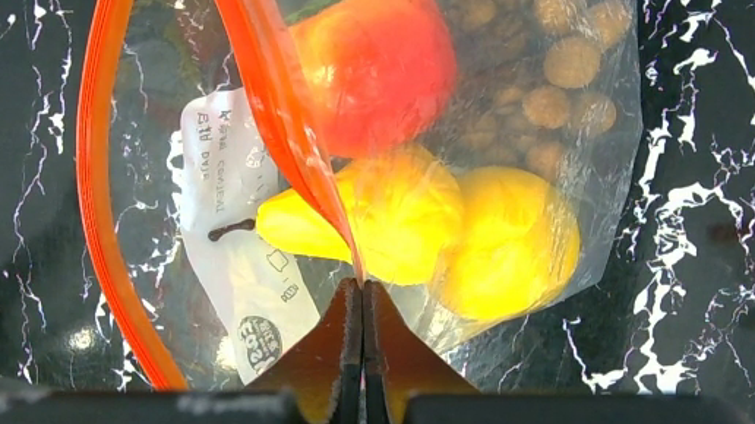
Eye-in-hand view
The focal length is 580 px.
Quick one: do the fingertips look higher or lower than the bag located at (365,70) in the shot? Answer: lower
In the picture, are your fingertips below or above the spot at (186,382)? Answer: above
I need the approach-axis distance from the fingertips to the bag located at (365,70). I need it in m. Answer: 0.115 metres
